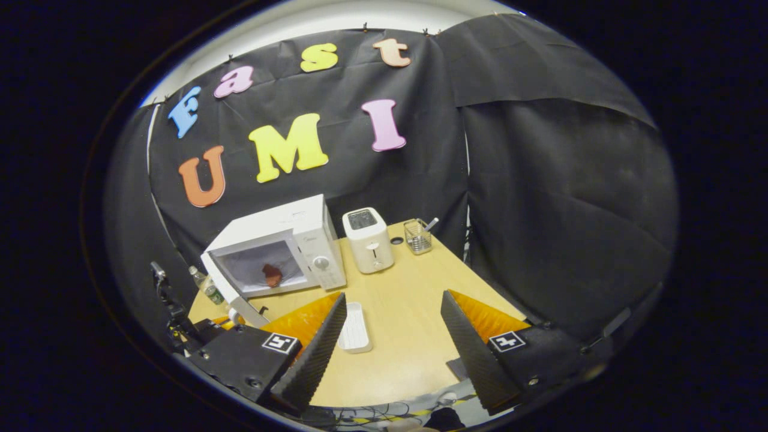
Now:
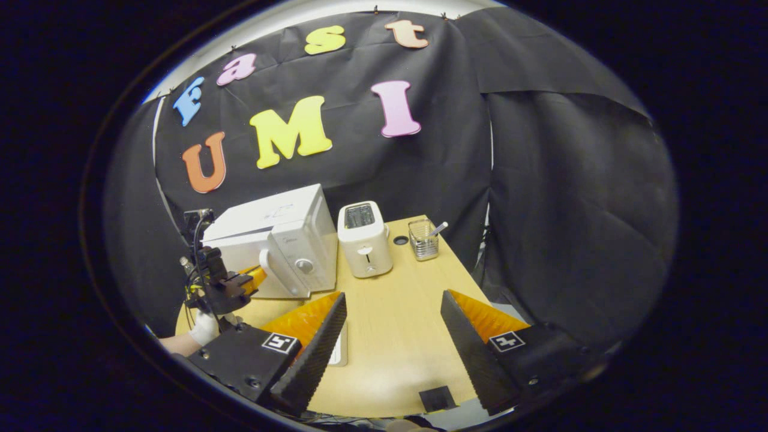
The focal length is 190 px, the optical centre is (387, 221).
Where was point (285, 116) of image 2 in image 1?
[284, 132]
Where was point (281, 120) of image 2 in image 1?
[280, 136]
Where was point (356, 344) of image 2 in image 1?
[375, 329]
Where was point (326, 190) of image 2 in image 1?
[327, 200]
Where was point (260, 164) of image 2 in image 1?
[260, 178]
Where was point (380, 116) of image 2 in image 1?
[370, 132]
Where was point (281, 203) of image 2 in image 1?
[291, 211]
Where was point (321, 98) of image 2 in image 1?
[317, 116]
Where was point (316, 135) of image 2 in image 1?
[313, 150]
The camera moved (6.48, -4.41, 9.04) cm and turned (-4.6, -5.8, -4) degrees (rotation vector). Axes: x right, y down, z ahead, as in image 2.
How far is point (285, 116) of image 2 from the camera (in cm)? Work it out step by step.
Same point in image 1: (284, 132)
Lens distortion: too large to triangulate
Depth by eye ≈ 62.9 cm
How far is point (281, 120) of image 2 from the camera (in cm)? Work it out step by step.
Same point in image 1: (280, 136)
Lens distortion: too large to triangulate
Depth by eye ≈ 63.4 cm
